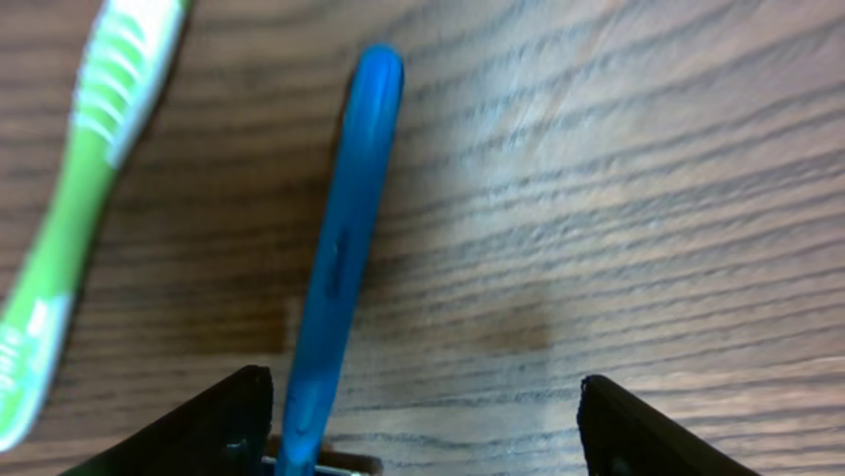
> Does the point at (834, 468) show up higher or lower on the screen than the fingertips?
lower
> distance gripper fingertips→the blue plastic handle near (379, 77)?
approx. 0.069 metres
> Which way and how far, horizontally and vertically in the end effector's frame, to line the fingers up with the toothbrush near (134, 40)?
0.060 metres to the left, 0.070 metres up
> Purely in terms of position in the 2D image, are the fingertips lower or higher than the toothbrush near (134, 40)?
lower
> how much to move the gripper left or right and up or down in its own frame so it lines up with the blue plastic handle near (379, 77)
0.009 metres to the left, 0.063 metres up
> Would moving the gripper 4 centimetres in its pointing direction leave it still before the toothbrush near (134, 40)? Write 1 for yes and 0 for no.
0
